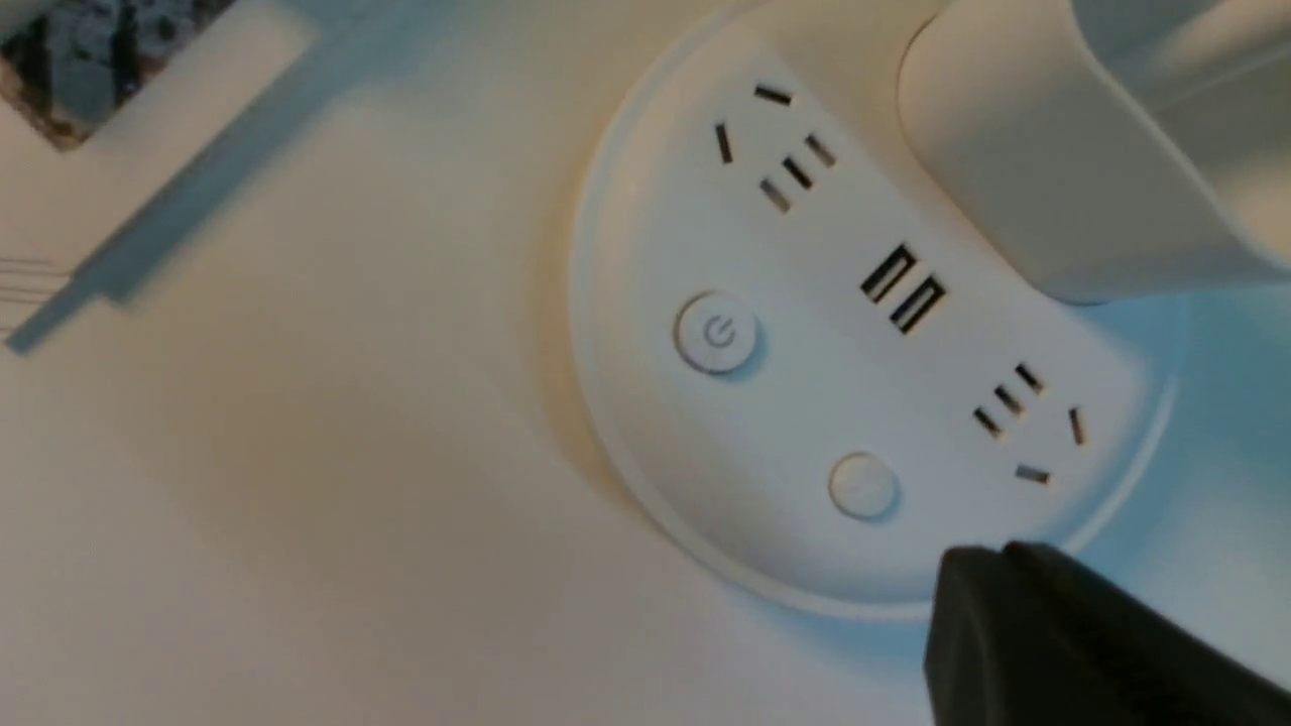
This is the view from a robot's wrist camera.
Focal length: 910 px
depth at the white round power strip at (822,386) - 6.9 inches
